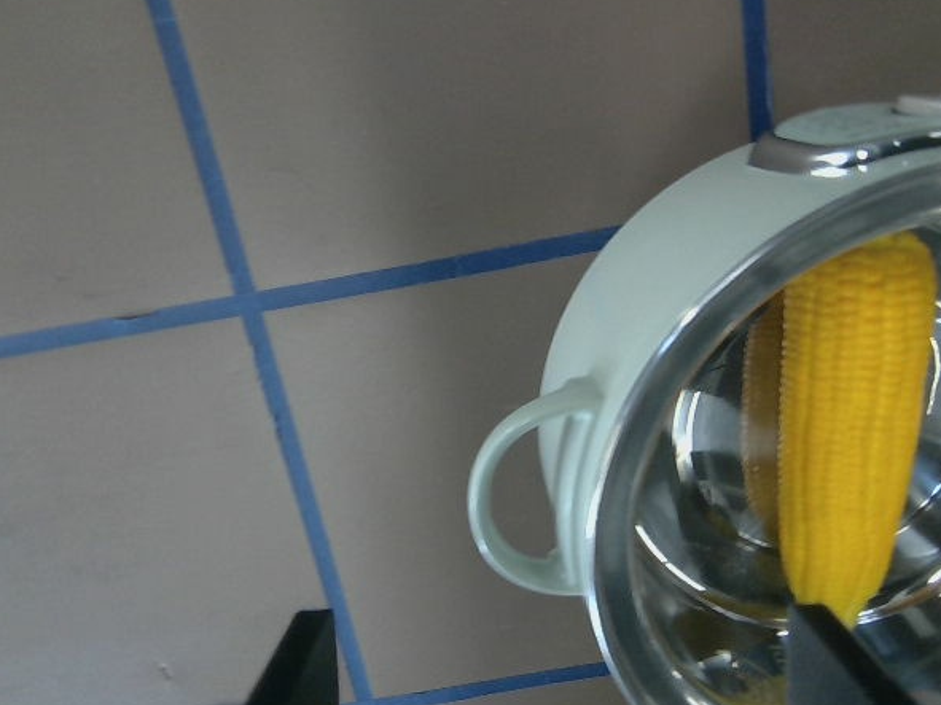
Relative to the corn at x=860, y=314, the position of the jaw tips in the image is lower.
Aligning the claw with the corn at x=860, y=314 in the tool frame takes 11.0 cm right and 6.4 cm up.
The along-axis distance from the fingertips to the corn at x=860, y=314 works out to 9.5 cm.
